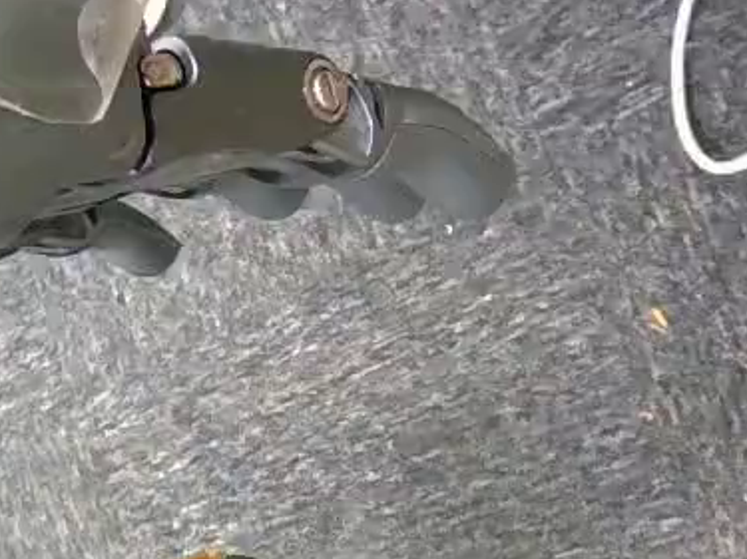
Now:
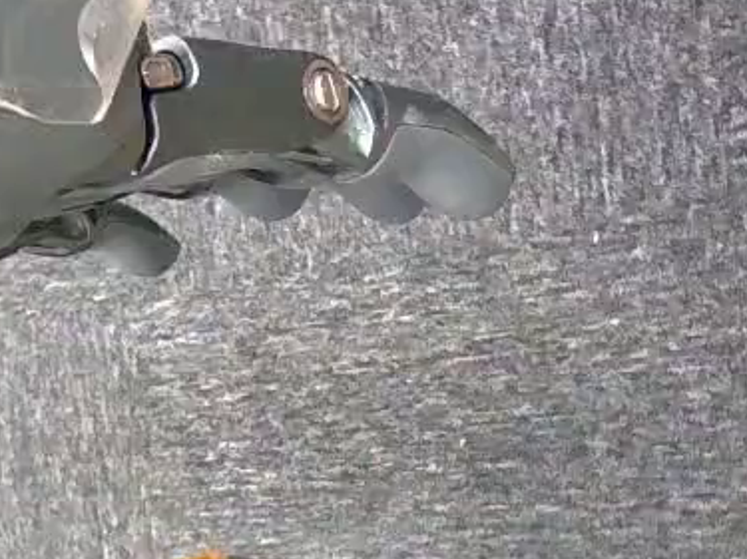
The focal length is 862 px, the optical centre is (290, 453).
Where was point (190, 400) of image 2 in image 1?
[146, 477]
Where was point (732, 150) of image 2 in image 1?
[538, 123]
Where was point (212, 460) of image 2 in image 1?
[178, 527]
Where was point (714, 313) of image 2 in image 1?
[568, 265]
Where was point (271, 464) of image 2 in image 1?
[231, 515]
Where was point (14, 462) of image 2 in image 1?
out of view
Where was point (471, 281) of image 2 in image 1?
[356, 299]
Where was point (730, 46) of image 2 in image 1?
[510, 40]
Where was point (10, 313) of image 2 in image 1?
out of view
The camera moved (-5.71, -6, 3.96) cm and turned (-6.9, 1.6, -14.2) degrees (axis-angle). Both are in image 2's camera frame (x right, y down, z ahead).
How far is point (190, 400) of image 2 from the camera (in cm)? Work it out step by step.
In image 1: (146, 477)
Lens distortion: small
With the camera's turn undone = (146, 477) rotated by (6.9, -1.6, 14.2) degrees = (132, 334)
Parallax in y = 334 - 400 = -66 px
Pixels from centre = 334 - 453 = -119 px
Depth = (focal length * move down - pixels from centre * move ahead) / parallax = (862 * (-6) - (-119) * 3.96) / (-66) = (-5172 - (-471.24)) / (-66) = -4700.76 / (-66) = 71.2 cm
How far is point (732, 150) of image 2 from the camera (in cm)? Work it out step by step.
In image 1: (538, 123)
Lens distortion: small
With the camera's turn undone = (538, 123) rotated by (6.9, -1.6, 14.2) degrees = (613, 75)
Parallax in x = 613 - 732 = -119 px
Pixels from centre = 613 - 290 = 323 px
Depth = (focal length * move right - pixels from centre * move ahead) / parallax = (862 * (-5.71) - 323 * 3.96) / (-119) = (-4922.02 - 1279.08) / (-119) = -6201.1 / (-119) = 52.1 cm
